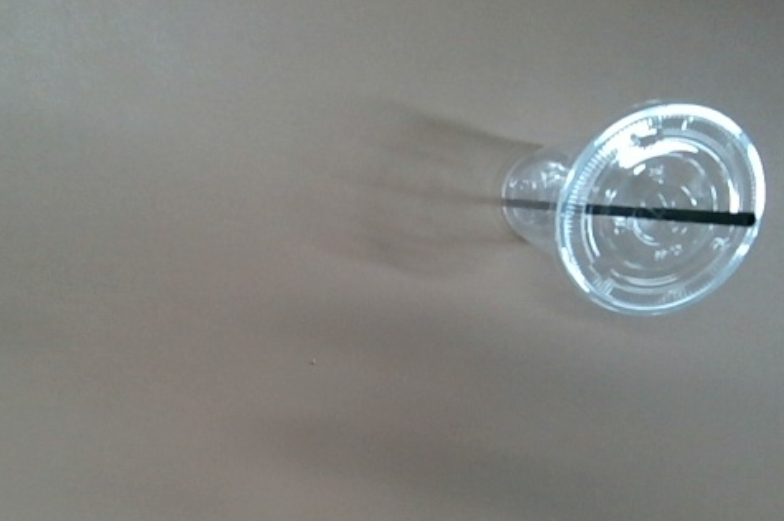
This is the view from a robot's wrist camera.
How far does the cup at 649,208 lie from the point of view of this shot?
30.1 cm
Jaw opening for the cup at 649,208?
10.2 cm
